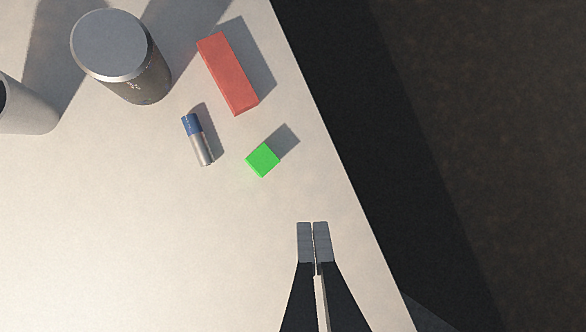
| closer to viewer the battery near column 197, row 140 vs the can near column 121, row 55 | can |
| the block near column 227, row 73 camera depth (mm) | 387 |
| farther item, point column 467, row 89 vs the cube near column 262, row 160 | point column 467, row 89 |
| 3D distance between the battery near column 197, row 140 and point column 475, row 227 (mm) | 663 |
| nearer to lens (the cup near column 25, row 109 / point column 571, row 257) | cup near column 25, row 109 |
